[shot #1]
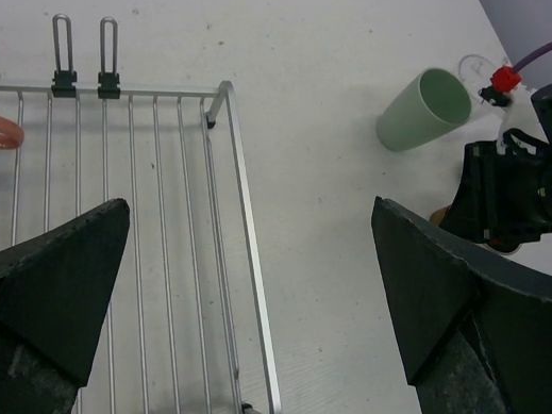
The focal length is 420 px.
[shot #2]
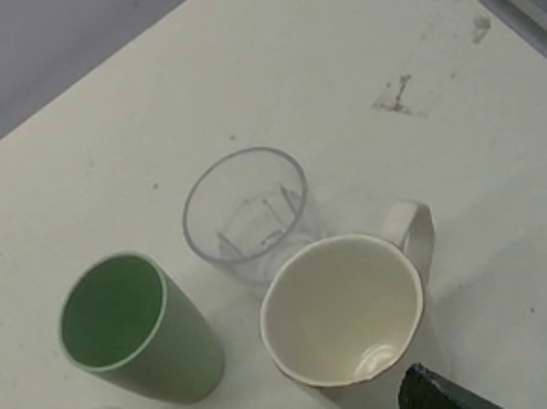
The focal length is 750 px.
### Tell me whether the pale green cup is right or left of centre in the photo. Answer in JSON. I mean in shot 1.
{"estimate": "right"}

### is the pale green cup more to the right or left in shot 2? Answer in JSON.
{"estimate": "left"}

